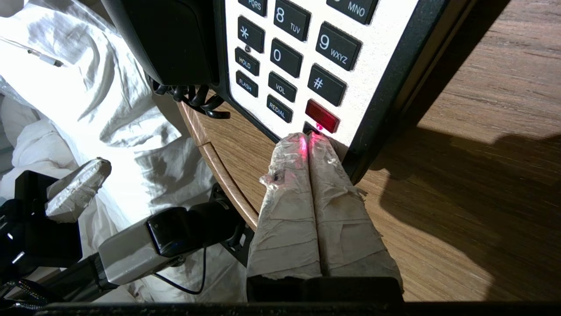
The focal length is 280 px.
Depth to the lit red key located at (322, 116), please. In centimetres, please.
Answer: Maybe 10.4cm.
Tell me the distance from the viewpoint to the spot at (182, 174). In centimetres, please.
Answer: 68.9cm.
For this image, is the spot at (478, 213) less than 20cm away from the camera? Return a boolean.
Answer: true
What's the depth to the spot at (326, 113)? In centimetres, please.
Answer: Maybe 10.2cm.
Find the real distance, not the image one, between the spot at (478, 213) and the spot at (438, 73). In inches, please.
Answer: Straight line: 2.4in.
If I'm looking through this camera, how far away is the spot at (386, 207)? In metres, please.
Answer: That's 0.148m.
